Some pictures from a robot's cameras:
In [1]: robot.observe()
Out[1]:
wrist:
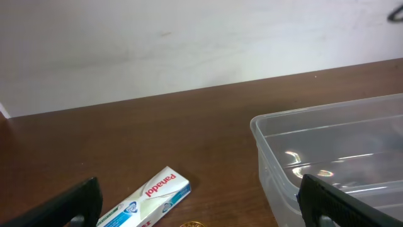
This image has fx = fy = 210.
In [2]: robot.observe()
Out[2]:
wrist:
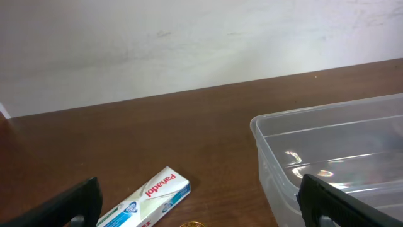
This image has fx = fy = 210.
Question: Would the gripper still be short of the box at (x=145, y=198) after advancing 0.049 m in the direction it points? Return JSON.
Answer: {"answer": true}

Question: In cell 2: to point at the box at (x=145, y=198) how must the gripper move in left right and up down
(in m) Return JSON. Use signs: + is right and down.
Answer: {"right_m": -0.074, "down_m": 0.140}

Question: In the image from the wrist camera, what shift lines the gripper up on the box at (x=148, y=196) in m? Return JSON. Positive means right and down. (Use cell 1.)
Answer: {"right_m": -0.070, "down_m": 0.139}

